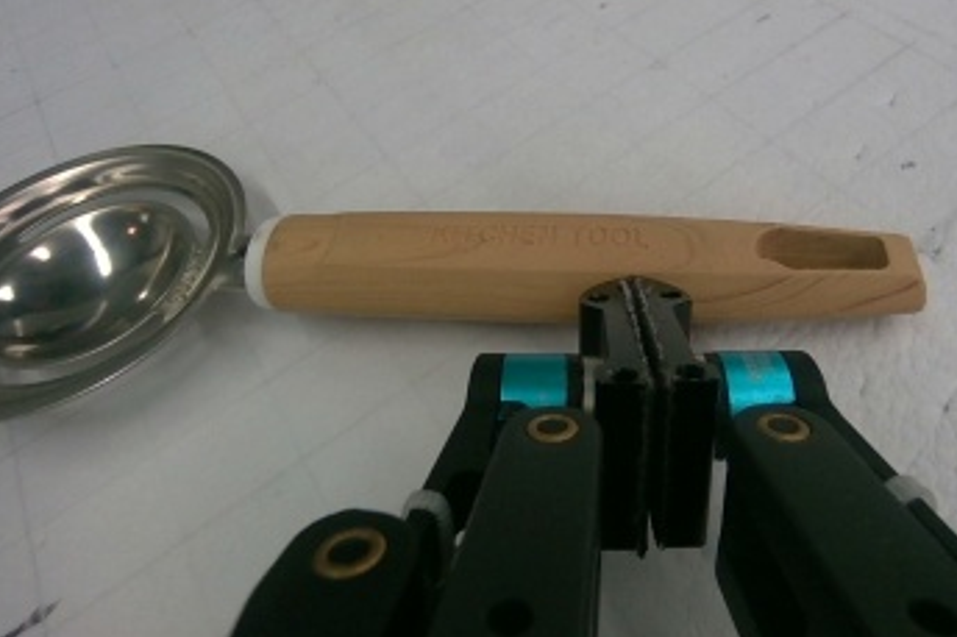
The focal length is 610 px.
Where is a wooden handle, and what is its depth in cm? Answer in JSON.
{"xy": [427, 265], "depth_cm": 10.0}
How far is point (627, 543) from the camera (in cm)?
7.5
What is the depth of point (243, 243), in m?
0.127
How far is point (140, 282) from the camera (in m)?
0.130
